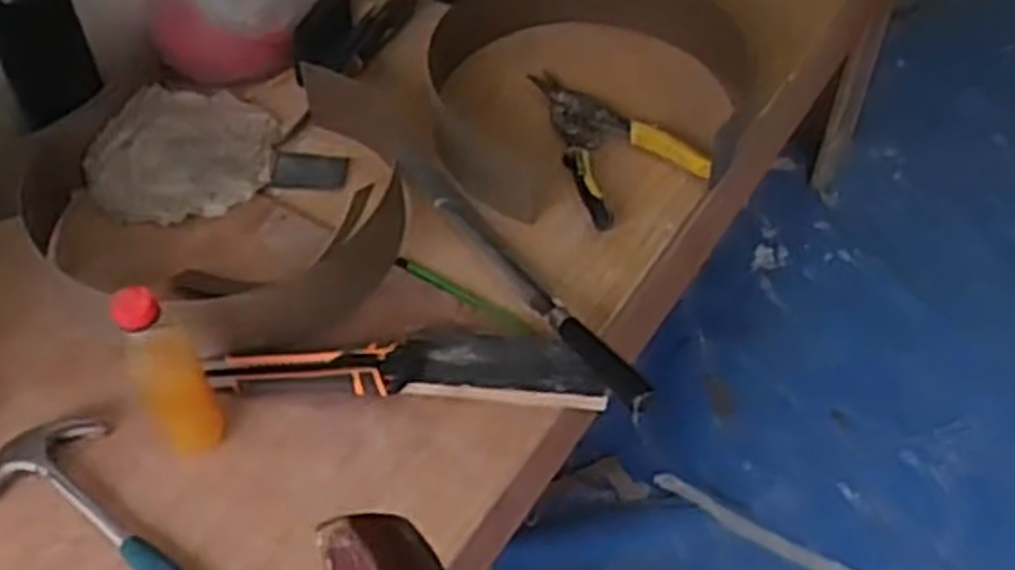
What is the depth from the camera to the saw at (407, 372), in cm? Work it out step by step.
Edge pixels: (203, 365), (602, 385)
Real span parallel to the image plane ≈ 33.9 cm
Span in the image = √((602 - 203)² + (385 - 365)²) = 400 px
Focal length ≈ 1040 px
Depth = focal length · real span / span in the image = 1040 · 33.9 / 400 = 88.1 cm
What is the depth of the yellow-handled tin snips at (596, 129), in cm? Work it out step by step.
Edge pixels: (532, 74), (608, 229)
Real span parallel to the image plane ≈ 18.0 cm
Span in the image = √((608 - 532)² + (229 - 74)²) = 173 px
Depth = focal length · real span / span in the image = 1040 · 18.0 / 173 = 108.2 cm
